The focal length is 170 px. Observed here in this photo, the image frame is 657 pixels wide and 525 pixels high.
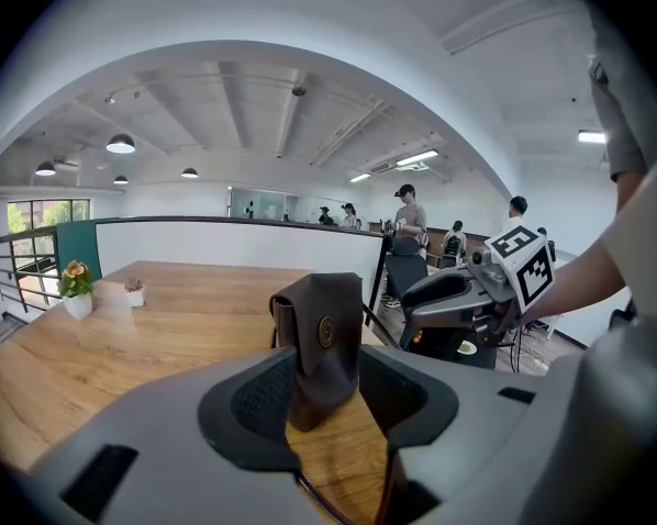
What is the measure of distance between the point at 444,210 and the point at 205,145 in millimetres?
7690

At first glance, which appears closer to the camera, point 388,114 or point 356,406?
point 356,406

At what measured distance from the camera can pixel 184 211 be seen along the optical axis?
4.434m

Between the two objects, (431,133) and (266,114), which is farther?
(266,114)

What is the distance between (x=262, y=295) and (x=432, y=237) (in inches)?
199.49

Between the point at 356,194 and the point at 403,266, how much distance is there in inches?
225.63

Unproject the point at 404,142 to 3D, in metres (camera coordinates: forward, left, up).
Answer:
(3.390, -1.905, 2.996)

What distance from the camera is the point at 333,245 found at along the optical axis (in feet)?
3.253

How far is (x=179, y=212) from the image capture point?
436.0 cm

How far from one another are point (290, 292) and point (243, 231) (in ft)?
2.535

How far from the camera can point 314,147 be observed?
475.0 centimetres

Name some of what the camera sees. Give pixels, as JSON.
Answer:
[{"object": "backpack", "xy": [321, 338]}]

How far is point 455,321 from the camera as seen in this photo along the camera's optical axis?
0.541 feet

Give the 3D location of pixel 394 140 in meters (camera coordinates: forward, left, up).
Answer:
(3.421, -1.659, 3.051)

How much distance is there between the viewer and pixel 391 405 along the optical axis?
72 mm

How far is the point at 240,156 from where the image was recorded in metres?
4.660

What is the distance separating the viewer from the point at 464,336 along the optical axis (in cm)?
58.5

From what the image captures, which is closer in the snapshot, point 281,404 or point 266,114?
point 281,404
